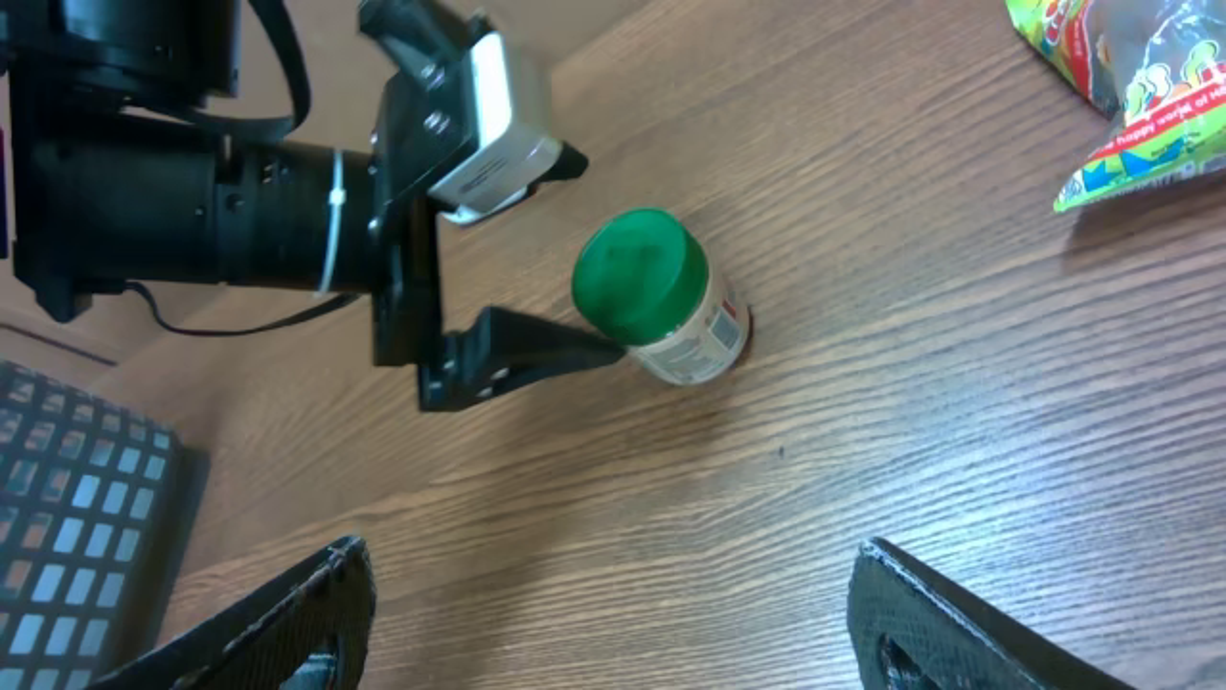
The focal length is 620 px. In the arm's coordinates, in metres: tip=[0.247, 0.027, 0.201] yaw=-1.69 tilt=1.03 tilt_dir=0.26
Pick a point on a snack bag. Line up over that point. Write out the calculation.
Snack bag: at (1152, 73)
Spot straight below the gripper: (875, 637)
Gap right in the picture ~ 0.143 m
Gap up in the picture ~ 0.184 m
Picture right, in the arm's axes = (cos(yaw), sin(yaw)) = (cos(-1.69), sin(-1.69)) = (-0.119, -0.993)
Picture up, in the arm's axes = (-sin(yaw), cos(yaw)) = (0.993, -0.119)
Move = gap right * picture right + gap up * picture up = 0.143 * (-0.119, -0.993) + 0.184 * (0.993, -0.119) = (0.166, -0.164) m
Goal = tip + move = (0.247, 0.027) + (0.166, -0.164) = (0.413, -0.137) m
Length of the move = sqrt(0.166**2 + (-0.164)**2) = 0.233 m
Lined up before moving (within 0.02 m)? 0.233 >= 0.02, so no
